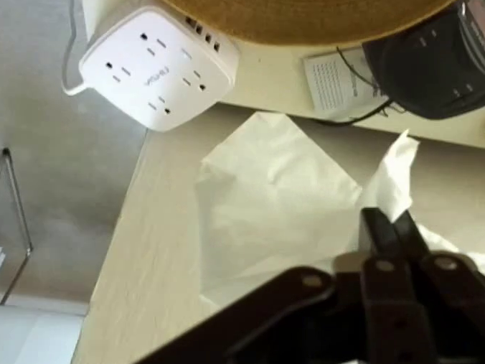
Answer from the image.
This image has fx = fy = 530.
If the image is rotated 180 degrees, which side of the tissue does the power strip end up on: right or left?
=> right
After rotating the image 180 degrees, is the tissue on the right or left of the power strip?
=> left
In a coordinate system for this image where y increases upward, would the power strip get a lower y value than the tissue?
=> no
